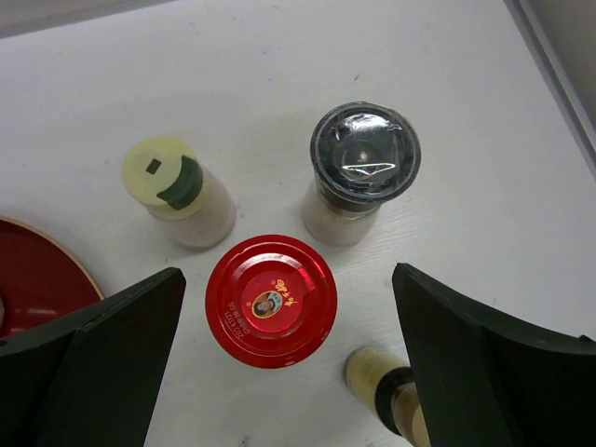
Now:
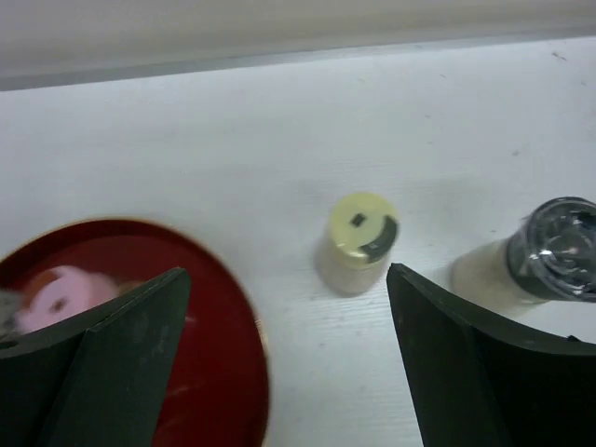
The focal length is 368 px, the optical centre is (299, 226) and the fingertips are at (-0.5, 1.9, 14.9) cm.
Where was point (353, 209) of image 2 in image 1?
[148, 155]
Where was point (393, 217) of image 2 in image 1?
[191, 156]
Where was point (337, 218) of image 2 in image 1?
[131, 168]
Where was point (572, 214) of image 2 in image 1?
[353, 119]
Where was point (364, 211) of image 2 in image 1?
[157, 156]
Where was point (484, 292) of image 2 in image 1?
[323, 219]
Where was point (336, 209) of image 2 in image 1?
[130, 158]
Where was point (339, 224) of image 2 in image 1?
[134, 174]
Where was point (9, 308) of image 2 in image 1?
out of view
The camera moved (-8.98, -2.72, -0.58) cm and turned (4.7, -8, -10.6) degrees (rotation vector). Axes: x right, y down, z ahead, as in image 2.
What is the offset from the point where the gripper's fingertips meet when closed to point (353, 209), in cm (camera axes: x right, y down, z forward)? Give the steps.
Match in image 1: (148, 155)
Lens distortion: small
Without the rotation = (148, 155) rotated by (-4.7, 8, 10.6) degrees = (218, 168)
Parallax in x = 218 - 353 = -135 px
Pixels from centre = 218 - 299 = -81 px
Depth = (focal length * move right - pixels from centre * move ahead) / parallax = (368 * (-8.98) - (-81) * (-0.58)) / (-135) = (-3304.64 - 46.98) / (-135) = -3351.62 / (-135) = 24.8 cm
Right of the camera = (x - centre x) * depth / focal length = (353 - 299) * 24.8 / 368 = 3.6 cm
Down from the camera = (y - centre y) * depth / focal length = (209 - 226) * 24.8 / 368 = -1.1 cm
Offset = (right, down, depth) - fingertips = (3.6, -1.1, 24.8) - (-0.5, 1.9, 14.9) = (4.1, -3.0, 9.9) cm
If I closed now, would that point be between the fingertips? no
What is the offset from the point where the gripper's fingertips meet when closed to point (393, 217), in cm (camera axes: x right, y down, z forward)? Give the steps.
Match in image 1: (191, 156)
Lens distortion: small
Without the rotation = (191, 156) rotated by (-4.7, 8, 10.6) degrees = (257, 175)
Parallax in x = 257 - 393 = -136 px
Pixels from centre = 257 - 299 = -42 px
Depth = (focal length * move right - pixels from centre * move ahead) / parallax = (368 * (-8.98) - (-42) * (-0.58)) / (-136) = (-3304.64 - 24.36) / (-136) = -3329 / (-136) = 24.5 cm
Right of the camera = (x - centre x) * depth / focal length = (393 - 299) * 24.5 / 368 = 6.3 cm
Down from the camera = (y - centre y) * depth / focal length = (217 - 226) * 24.5 / 368 = -0.6 cm
Offset = (right, down, depth) - fingertips = (6.3, -0.6, 24.5) - (-0.5, 1.9, 14.9) = (6.8, -2.5, 9.6) cm
If I closed now, would that point be between the fingertips? no
